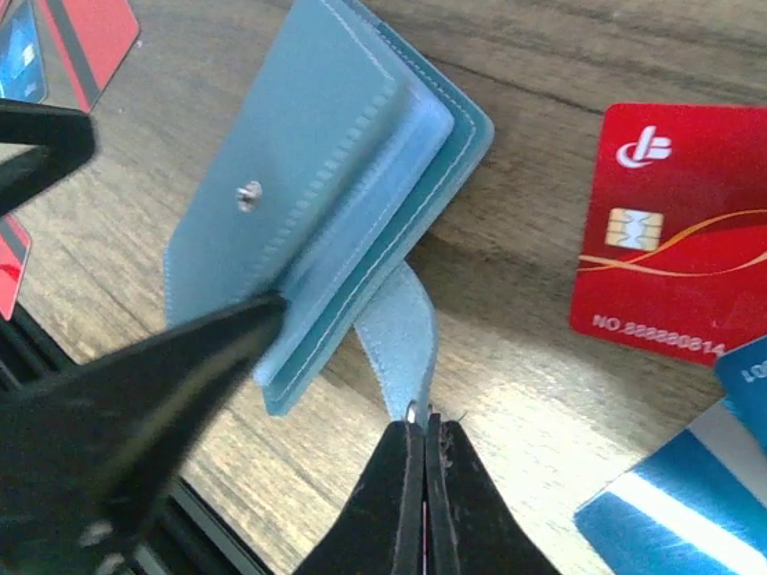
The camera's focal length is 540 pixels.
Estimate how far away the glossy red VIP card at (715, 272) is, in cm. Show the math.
True span ≈ 5.3 cm
Edge pixels: (712, 363), (721, 107)
Span in the image = √((721 − 712)² + (363 − 107)²) = 256 px
Distance = focal length × true span ÷ span in the image = 540 × 5.3 ÷ 256 = 11.2 cm
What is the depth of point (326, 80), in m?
0.13
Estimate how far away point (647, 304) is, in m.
0.12
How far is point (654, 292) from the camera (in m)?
0.12
